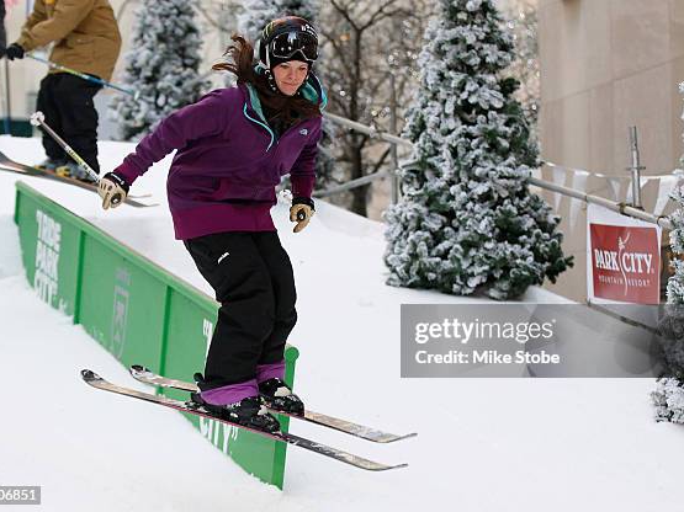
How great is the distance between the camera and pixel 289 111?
352 inches

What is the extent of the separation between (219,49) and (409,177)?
60.0 meters

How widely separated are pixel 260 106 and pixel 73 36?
10441 mm

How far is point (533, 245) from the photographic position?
16878 mm

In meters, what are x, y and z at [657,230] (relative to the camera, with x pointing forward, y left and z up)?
(14.37, -2.21, 0.18)

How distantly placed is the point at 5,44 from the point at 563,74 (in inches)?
375

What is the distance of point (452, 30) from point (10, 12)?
5617 centimetres

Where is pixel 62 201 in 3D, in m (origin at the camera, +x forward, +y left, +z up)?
(19.15, 2.62, 0.51)

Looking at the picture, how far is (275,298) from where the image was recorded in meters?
9.38

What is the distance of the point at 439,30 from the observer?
17.5 meters

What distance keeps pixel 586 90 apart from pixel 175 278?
15988 millimetres

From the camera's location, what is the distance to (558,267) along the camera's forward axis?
1703cm

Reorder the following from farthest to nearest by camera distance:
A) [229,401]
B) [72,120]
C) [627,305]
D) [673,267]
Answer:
[72,120], [627,305], [673,267], [229,401]

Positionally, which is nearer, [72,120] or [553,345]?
[553,345]

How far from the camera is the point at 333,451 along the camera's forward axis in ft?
29.5

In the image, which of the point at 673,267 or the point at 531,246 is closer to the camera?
the point at 673,267

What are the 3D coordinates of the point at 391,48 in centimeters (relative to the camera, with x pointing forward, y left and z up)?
(5000, -120, 507)

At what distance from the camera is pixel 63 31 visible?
1851cm

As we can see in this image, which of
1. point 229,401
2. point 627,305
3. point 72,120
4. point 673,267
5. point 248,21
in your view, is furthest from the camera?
point 248,21

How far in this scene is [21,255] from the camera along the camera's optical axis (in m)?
17.5

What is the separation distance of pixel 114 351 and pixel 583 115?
1434 centimetres

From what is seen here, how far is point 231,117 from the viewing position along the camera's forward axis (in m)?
8.76
